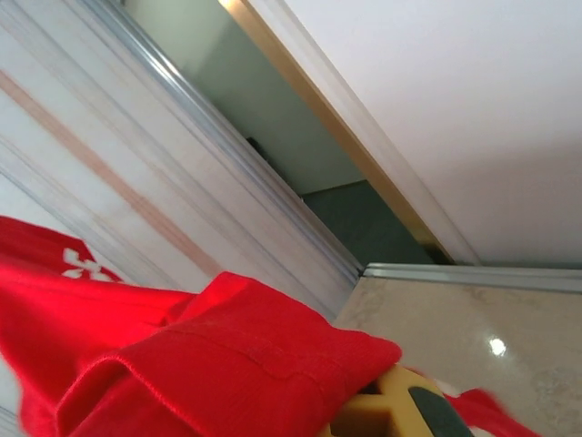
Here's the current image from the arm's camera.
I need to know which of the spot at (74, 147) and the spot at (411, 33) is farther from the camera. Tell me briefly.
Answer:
The spot at (74, 147) lies farther out.
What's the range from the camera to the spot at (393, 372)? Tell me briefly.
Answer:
It's roughly 2.7 inches from the lens.
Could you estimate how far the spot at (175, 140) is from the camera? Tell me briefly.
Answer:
Its depth is about 30.6 inches.
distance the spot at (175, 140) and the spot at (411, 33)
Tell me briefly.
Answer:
Estimated: 20.3 inches.
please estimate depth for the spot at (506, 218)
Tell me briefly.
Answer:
Estimated at 24.9 inches.
